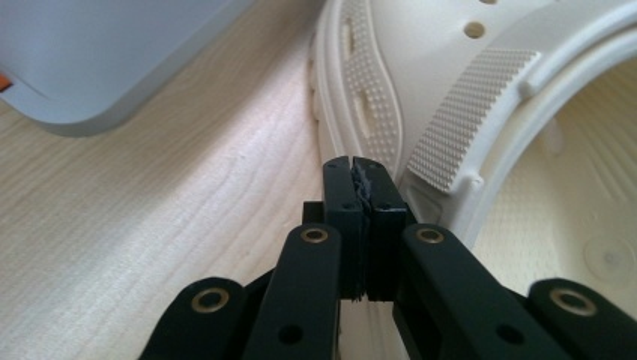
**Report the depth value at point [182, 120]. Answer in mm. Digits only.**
143

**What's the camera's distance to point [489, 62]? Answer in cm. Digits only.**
8.9

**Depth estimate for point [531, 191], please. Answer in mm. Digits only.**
173

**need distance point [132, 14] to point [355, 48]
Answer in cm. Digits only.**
10.0

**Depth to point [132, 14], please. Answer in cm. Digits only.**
14.2

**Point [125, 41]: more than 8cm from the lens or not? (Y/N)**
Y.

